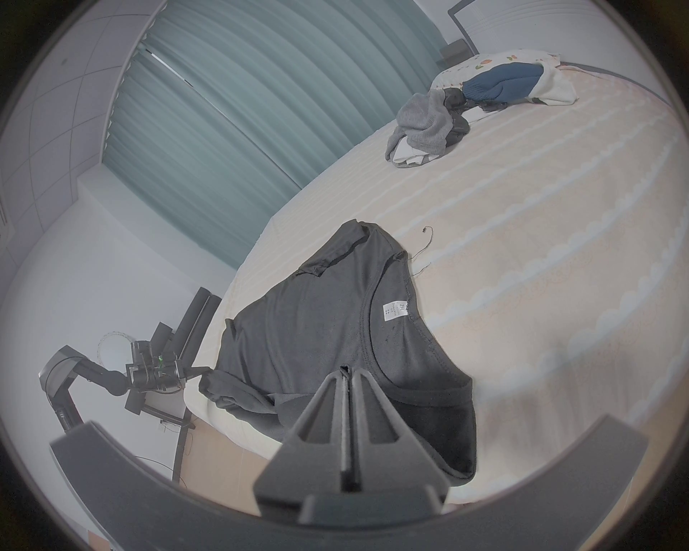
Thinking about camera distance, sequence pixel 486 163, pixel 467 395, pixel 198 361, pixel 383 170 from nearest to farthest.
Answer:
pixel 467 395 → pixel 486 163 → pixel 383 170 → pixel 198 361

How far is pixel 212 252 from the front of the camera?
2222 millimetres

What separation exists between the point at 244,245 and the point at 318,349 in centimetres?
237.0

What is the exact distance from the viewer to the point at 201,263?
203.4cm

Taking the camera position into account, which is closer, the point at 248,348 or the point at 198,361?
the point at 248,348

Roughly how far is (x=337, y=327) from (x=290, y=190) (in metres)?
1.730

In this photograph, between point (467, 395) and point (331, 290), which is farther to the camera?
point (331, 290)

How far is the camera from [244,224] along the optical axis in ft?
6.381

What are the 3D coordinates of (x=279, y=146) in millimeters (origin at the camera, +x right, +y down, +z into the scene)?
(-546, -1106, 1336)

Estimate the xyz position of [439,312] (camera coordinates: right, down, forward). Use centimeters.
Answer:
(9.3, 3.6, 16.8)

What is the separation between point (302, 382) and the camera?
0.724 feet

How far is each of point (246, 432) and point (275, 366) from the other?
0.445 feet

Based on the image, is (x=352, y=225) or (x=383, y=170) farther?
(x=383, y=170)

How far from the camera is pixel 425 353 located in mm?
148

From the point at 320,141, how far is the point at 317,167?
226 mm

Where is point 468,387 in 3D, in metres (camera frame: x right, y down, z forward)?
(0.092, 0.083, 0.110)

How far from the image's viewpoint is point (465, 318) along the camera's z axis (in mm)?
147

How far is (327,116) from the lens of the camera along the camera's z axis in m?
1.173

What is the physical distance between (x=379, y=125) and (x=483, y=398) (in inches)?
68.35

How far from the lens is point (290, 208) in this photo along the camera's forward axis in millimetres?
1087

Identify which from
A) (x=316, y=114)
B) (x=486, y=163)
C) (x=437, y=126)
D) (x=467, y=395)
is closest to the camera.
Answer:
(x=467, y=395)

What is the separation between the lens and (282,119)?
1.173m

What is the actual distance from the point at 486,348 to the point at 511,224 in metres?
0.138
